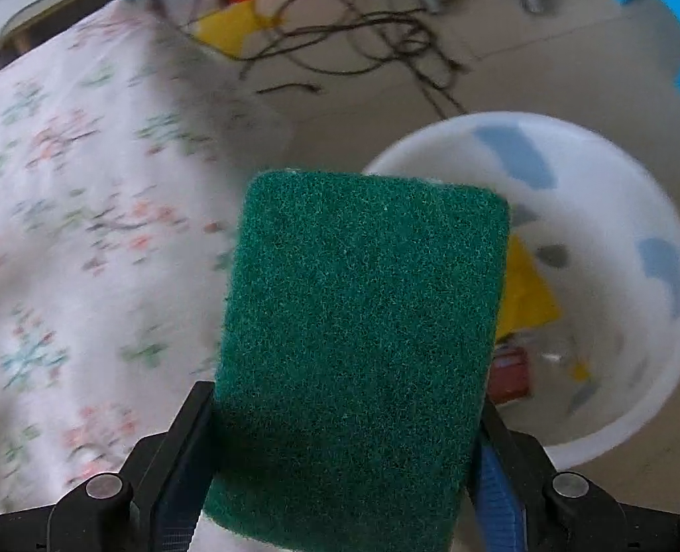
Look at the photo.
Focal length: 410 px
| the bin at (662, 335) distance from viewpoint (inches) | 7.7 |
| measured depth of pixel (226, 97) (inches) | 15.0 |
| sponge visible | Y |
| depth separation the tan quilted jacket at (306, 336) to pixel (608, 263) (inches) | not in this picture |
